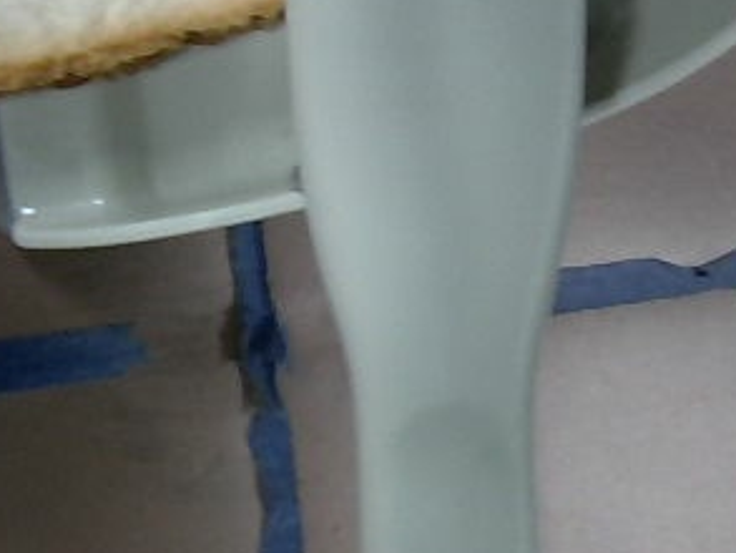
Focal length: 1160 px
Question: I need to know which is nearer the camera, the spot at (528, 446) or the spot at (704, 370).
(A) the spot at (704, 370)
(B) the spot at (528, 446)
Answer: (B)

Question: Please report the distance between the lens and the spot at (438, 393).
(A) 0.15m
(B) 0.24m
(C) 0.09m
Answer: (A)

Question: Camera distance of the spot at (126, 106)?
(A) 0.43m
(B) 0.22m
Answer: (B)

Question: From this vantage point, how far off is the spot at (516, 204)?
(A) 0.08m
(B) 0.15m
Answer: (B)

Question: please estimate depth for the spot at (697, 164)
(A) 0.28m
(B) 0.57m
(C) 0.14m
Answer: (A)

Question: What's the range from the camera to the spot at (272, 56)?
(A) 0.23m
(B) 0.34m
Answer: (A)

